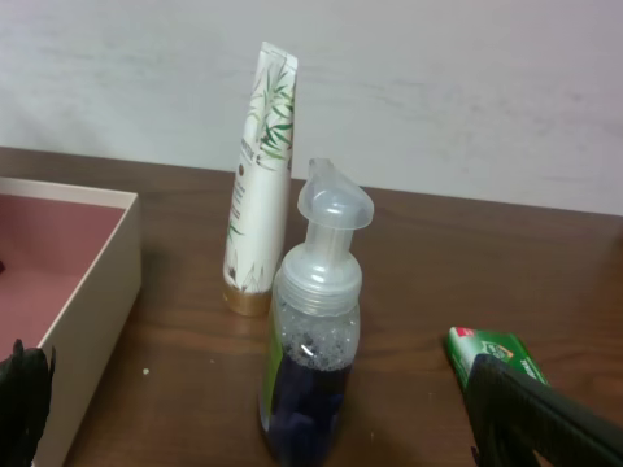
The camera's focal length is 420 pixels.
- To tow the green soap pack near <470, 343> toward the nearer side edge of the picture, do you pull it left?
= no
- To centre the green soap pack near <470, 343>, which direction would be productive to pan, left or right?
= right
